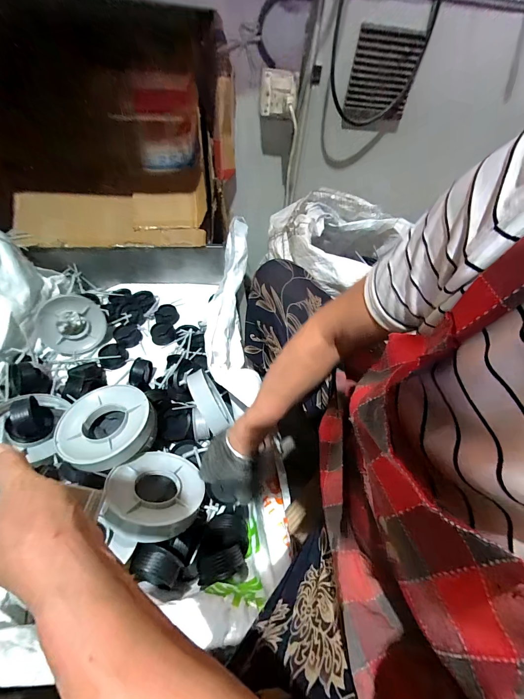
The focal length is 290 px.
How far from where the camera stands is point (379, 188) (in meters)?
0.934

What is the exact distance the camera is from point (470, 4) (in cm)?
59.5

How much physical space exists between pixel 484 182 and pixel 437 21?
715 millimetres

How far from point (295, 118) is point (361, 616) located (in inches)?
36.97

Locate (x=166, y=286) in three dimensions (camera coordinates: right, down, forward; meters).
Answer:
(-0.335, -0.220, 1.026)

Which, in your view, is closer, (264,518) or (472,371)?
(472,371)

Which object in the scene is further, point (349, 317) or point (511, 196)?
point (349, 317)

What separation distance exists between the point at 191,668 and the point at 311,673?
11.5 cm

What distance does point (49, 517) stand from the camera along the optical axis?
0.184 meters

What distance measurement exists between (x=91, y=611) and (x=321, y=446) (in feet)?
0.828

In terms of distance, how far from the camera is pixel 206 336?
0.645 meters

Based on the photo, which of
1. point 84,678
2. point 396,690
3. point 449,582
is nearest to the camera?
point 84,678

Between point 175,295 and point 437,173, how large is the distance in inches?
36.47

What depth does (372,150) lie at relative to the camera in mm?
799

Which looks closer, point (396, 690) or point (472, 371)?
point (472, 371)

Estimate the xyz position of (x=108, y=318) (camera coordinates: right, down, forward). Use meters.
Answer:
(-0.482, -0.099, 0.923)

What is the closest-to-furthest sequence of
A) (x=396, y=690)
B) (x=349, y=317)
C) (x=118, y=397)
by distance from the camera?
(x=396, y=690) → (x=349, y=317) → (x=118, y=397)

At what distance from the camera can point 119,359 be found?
811 mm

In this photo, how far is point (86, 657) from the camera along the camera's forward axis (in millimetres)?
145

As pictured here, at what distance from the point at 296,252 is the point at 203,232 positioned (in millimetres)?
498

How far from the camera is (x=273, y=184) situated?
94.3 cm

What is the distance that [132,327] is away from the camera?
2.914 feet

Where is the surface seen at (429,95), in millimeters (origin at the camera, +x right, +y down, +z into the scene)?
(405, -617, 712)
